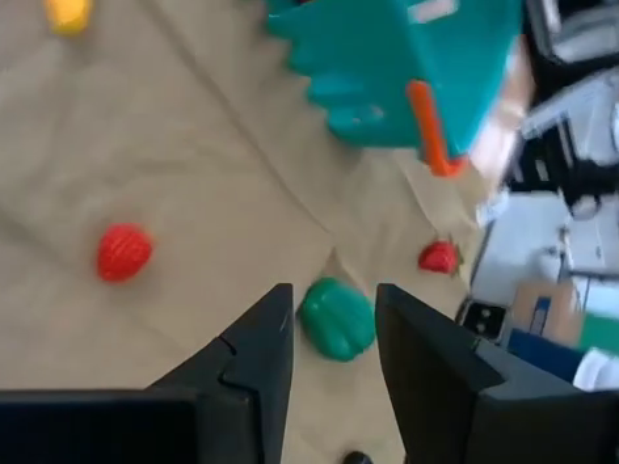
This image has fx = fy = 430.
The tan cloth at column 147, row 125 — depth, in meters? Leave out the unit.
0.208
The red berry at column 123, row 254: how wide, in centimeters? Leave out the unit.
2.2
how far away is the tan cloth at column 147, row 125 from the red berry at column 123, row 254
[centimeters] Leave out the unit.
6.6
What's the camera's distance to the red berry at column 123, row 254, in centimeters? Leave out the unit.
18.9
